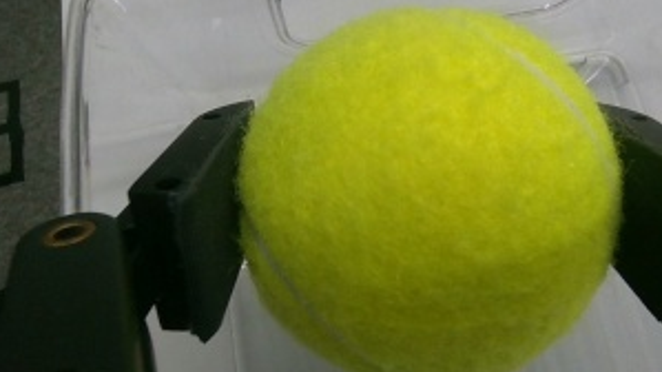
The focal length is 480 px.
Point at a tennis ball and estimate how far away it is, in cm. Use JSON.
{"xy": [428, 173], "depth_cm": 7.4}
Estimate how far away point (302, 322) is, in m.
0.085
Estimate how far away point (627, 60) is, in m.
0.177
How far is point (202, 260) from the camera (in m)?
0.080
